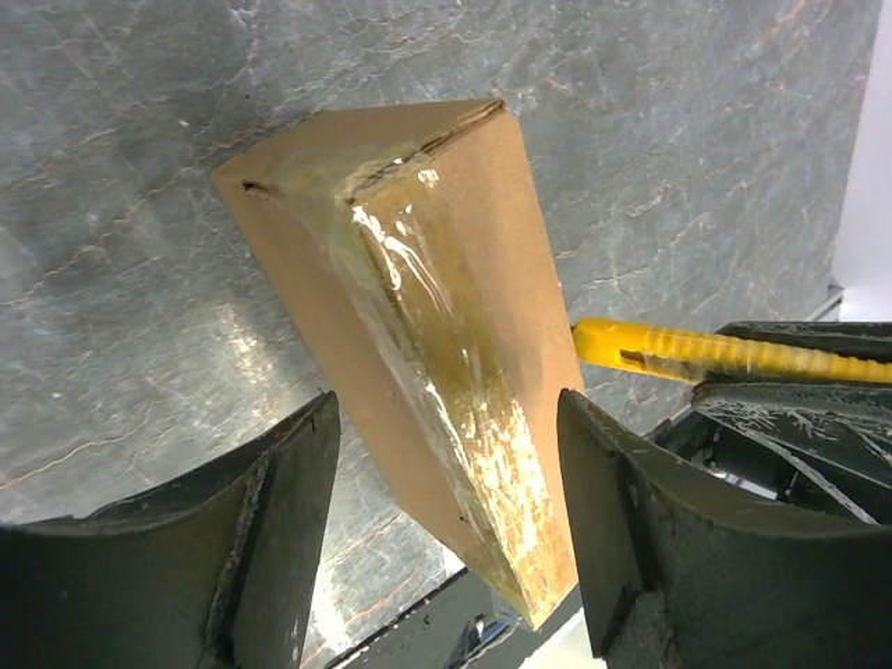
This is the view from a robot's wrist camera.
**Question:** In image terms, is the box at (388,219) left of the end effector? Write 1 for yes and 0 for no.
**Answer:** 1

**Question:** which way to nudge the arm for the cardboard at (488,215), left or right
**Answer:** Right

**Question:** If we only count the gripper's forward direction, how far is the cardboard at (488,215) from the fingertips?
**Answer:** 2.7 centimeters

